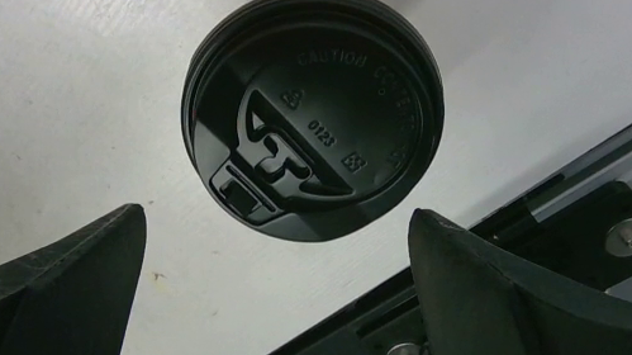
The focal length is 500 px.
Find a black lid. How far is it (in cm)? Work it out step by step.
Location: (310, 108)
Edges: (201, 175), (426, 46)
Apparent size = sqrt((426 - 201)^2 + (175 - 46)^2) = 259 px
Physical size: about 8.4 cm
Depth = focal length * physical size / apparent size = 500 * 8.4 / 259 = 16.2 cm
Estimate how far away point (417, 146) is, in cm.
16.3
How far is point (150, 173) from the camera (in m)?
0.291
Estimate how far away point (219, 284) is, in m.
0.337
